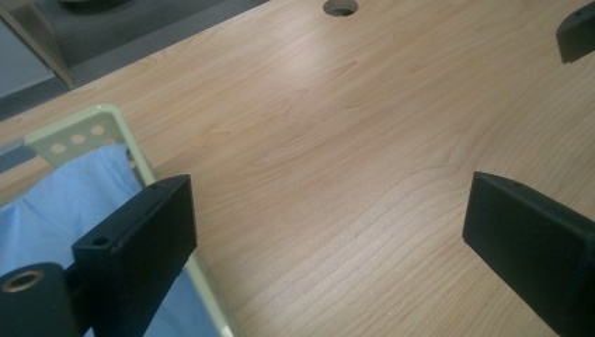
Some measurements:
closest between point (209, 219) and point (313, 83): Point (209, 219).
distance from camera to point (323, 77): 349 millimeters.
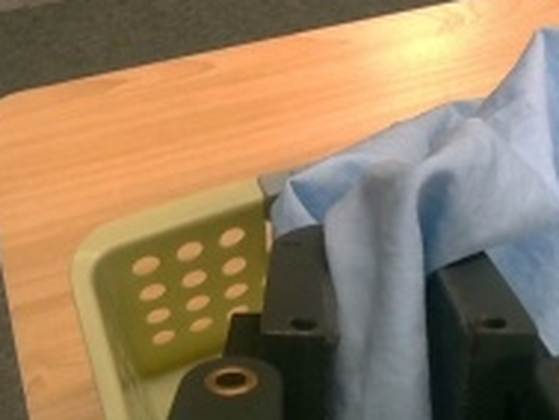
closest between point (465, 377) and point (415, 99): Point (465, 377).
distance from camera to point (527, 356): 73 millimeters.
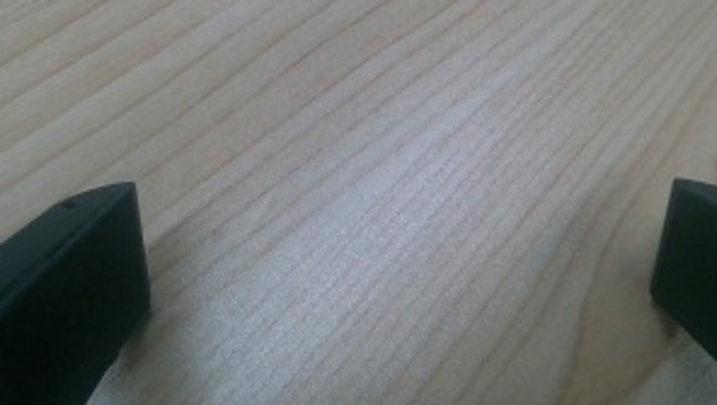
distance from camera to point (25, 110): 111 millimeters.
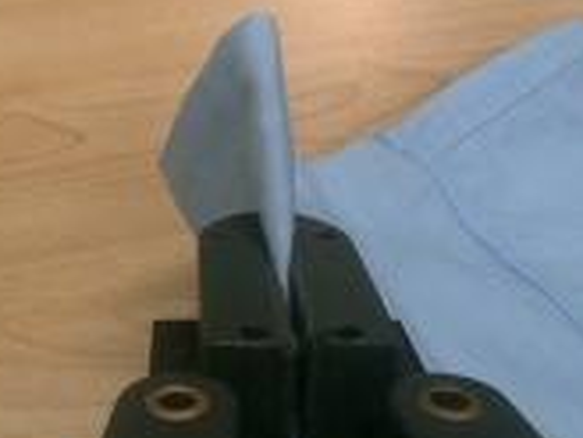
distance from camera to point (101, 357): 152 millimeters.
